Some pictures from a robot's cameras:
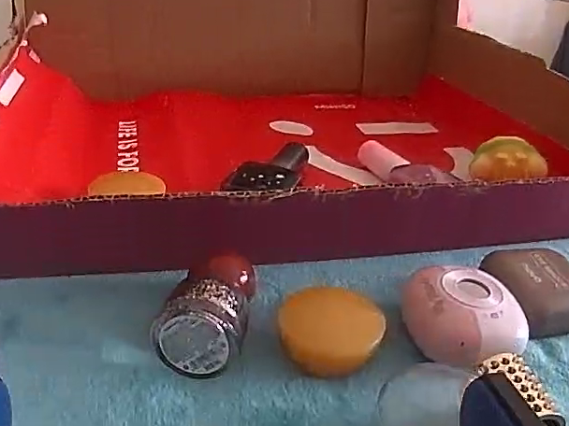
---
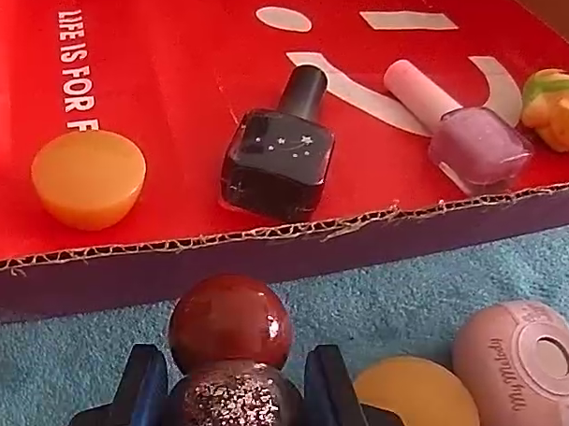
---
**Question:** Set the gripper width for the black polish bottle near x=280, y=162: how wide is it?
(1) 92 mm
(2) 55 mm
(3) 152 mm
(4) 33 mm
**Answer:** 4

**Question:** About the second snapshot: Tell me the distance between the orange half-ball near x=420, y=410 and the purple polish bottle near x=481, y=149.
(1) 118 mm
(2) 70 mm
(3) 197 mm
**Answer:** 1

